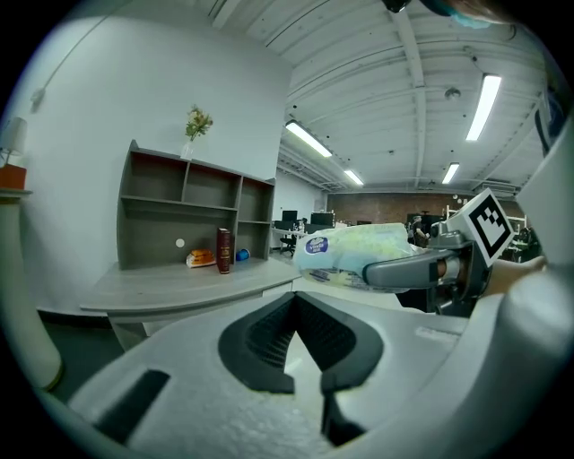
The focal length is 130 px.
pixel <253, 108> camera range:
85 cm.
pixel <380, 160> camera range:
296 cm.
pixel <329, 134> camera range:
241 cm.
